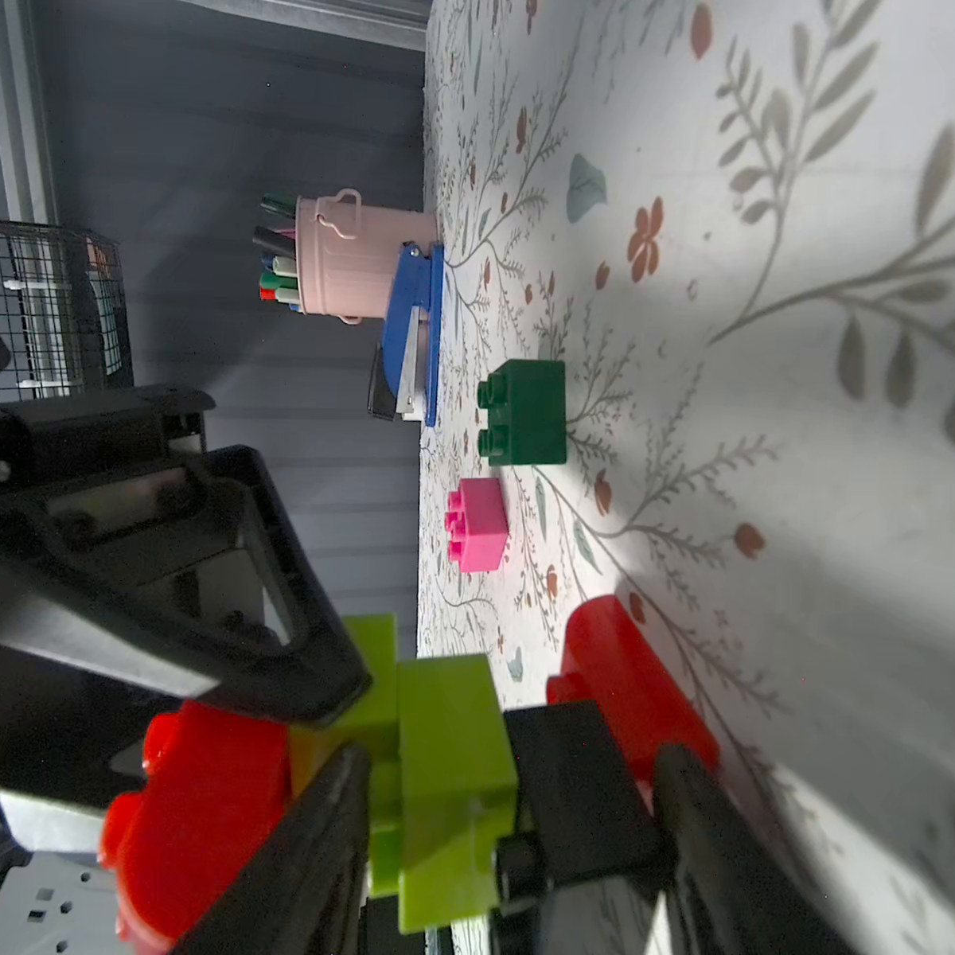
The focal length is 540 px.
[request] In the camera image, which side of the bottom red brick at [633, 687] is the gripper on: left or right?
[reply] Left
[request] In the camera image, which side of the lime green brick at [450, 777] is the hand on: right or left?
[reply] Right
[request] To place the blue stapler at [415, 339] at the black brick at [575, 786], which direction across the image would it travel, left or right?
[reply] Right
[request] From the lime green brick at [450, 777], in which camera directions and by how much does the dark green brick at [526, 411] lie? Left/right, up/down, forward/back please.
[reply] 13 mm right; 63 mm up; 82 mm forward
